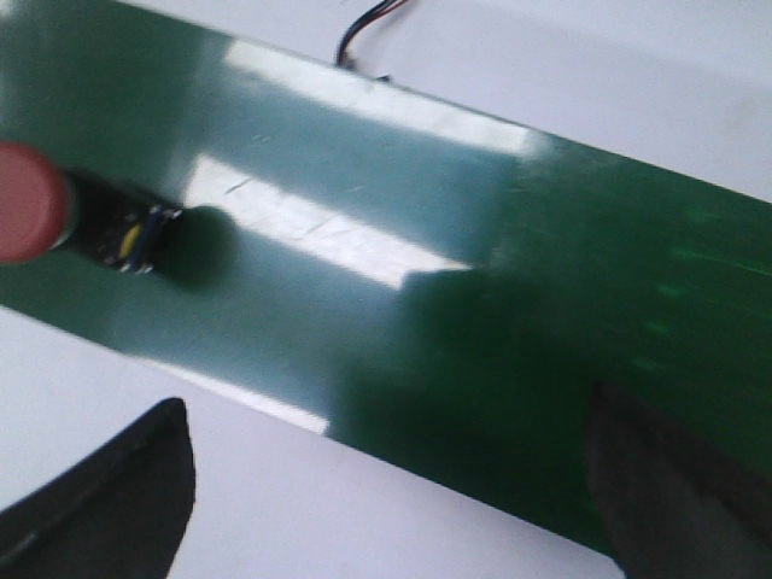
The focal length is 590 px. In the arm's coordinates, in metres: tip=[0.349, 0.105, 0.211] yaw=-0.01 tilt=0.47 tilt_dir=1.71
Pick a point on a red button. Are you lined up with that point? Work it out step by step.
Red button: at (33, 187)
Spot straight below the gripper: (419, 388)
Gap right in the picture ≈ -0.113 m
Gap up in the picture ≈ 0.069 m
Picture right, in the arm's axes = (cos(yaw), sin(yaw)) = (cos(-0.01), sin(-0.01)) = (1.000, -0.010)
Picture up, in the arm's axes = (-sin(yaw), cos(yaw)) = (0.010, 1.000)
Move = gap right × picture right + gap up × picture up = -0.113 × (1.000, -0.010) + 0.069 × (0.010, 1.000) = (-0.112, 0.070) m
New position = tip + move = (0.349, 0.105) + (-0.112, 0.070) = (0.237, 0.175) m
Length of the move = √((-0.112)² + 0.070²) = 0.132 m
Lined up (within 0.02 m)? 0.132 ≥ 0.02, so no
